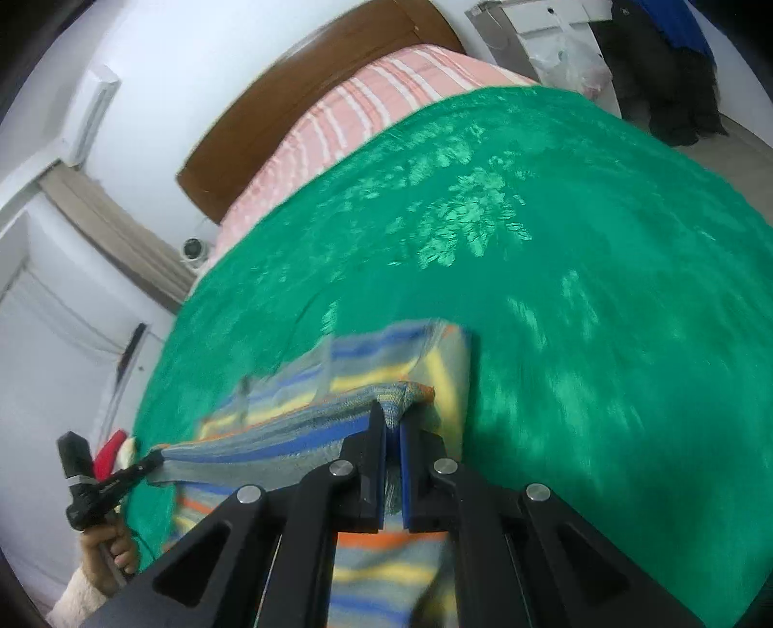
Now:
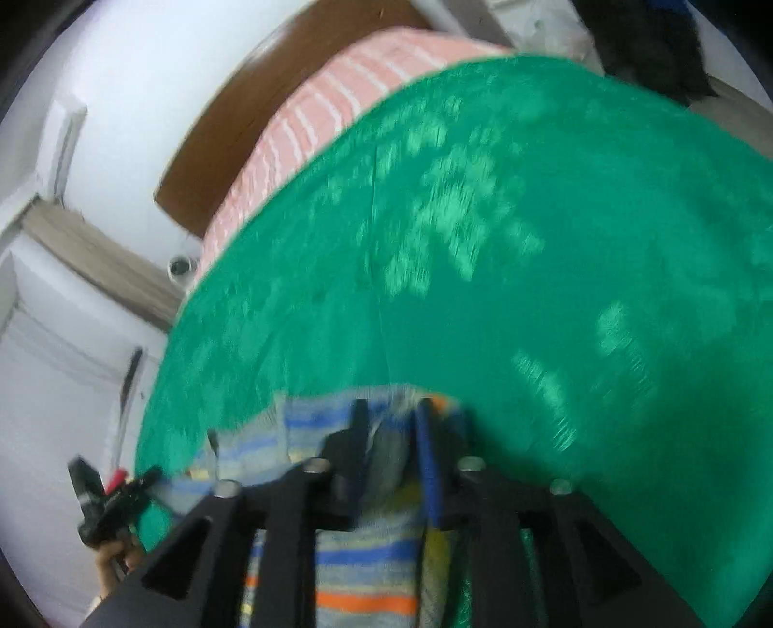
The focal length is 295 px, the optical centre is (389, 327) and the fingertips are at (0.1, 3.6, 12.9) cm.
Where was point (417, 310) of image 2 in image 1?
[443, 276]
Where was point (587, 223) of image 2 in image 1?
[566, 226]
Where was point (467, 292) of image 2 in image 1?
[478, 264]
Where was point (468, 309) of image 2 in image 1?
[480, 277]
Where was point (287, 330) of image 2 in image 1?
[327, 296]
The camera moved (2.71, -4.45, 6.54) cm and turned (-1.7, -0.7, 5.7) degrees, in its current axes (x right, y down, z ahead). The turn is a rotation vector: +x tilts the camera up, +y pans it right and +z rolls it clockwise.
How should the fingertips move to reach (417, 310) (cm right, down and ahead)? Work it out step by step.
Match in image 1: (443, 276)
Lens distortion: small
Corrected for the turn = (443, 276) rotated by (1.7, 0.7, -5.7) degrees = (441, 261)
Parallax in y = 261 - 310 = -49 px
Pixels from centre = 261 - 327 = -66 px
Depth = (focal length × move down - pixels from centre × move ahead) / parallax = (295 × (-4.45) - (-66) × 6.54) / (-49) = (-1312.75 - (-431.64)) / (-49) = -881.11 / (-49) = 18.0 cm
Right of the camera = (x - centre x) × depth / focal length = (417 - 389) × 18.0 / 295 = 1.7 cm
Down from the camera = (y - centre y) × depth / focal length = (310 - 327) × 18.0 / 295 = -1.0 cm
Offset = (right, down, depth) - fingertips = (1.7, -1.0, 18.0) - (0.1, 3.6, 12.9) = (1.6, -4.6, 5.1) cm
Between the fingers? no
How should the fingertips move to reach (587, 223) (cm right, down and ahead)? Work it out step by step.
Match in image 1: (566, 226)
Lens distortion: large, but it mostly cancels out here
Corrected for the turn = (566, 226) rotated by (1.7, 0.7, -5.7) degrees = (561, 198)
Parallax in x = 561 - 587 = -26 px
Pixels from centre = 561 - 389 = 172 px
Depth = (focal length × move right - pixels from centre × move ahead) / parallax = (295 × 2.71 - 172 × 6.54) / (-26) = (799.45 - 1124.88) / (-26) = -325.43 / (-26) = 12.5 cm
Right of the camera ≈ 10.7 cm
Down from the camera ≈ -5.6 cm
Offset = (right, down, depth) - fingertips = (10.7, -5.6, 12.5) - (0.1, 3.6, 12.9) = (10.6, -9.2, -0.4) cm
Between the fingers? no
